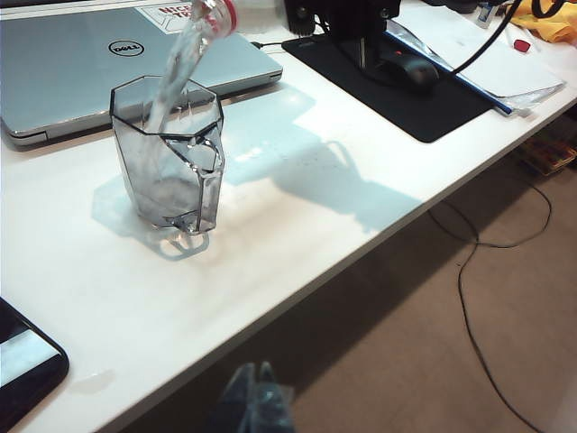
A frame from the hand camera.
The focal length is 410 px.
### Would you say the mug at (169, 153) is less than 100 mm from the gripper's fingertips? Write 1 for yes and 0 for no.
0

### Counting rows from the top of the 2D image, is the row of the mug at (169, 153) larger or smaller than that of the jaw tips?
smaller

